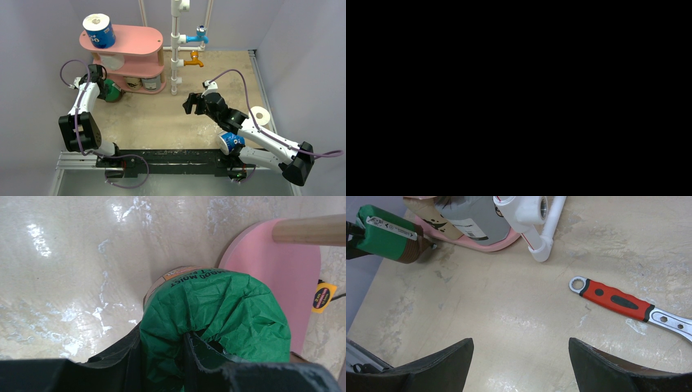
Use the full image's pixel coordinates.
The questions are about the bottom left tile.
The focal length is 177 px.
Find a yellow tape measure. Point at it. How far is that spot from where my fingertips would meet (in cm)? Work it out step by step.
Where the fingertips would meet: pixel (166, 323), depth ≈ 14.8 cm
Yellow tape measure: pixel (324, 297), depth ≈ 31.3 cm
Forward = object depth - fingertip depth = 31.3 - 14.8 = 16.5 cm
Right of the fingertips ≈ 27.6 cm
Down from the fingertips ≈ -2.0 cm
Straight-line distance = √(forward² + right² + down²) = √(16.5² + 27.6² + (-2.0)²) = 32.2 cm
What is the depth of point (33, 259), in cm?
19.7
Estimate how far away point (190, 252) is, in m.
0.244
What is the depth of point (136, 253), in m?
0.225
